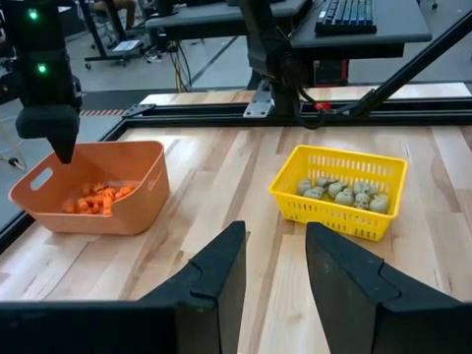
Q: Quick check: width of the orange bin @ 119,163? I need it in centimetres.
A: 21.8cm
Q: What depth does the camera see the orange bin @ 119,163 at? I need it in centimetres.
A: 53.1cm
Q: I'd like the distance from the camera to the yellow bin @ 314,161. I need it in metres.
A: 0.470m
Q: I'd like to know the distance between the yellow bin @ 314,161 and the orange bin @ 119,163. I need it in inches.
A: 12.5in
